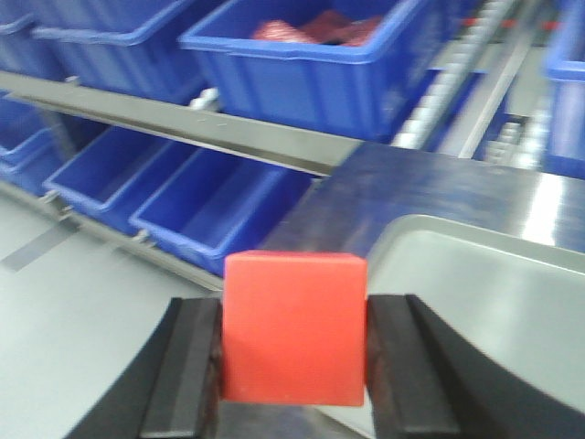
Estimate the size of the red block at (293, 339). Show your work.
Real size ≈ 3.9 cm
Opposite edges: (292, 404), (296, 252)
Size in the image = √((296 − 292)² + (404 − 252)²) = 152 px
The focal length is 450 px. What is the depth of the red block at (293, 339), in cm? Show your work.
Distance = focal length × real size / size in the image = 450 × 3.9 / 152 = 11.5 cm
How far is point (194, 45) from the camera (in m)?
0.728
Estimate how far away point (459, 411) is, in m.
0.078
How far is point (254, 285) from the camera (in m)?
0.109
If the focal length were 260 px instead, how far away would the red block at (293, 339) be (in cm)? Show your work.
Distance = focal length × real size / size in the image = 260 × 3.9 / 152 = 6.7 cm
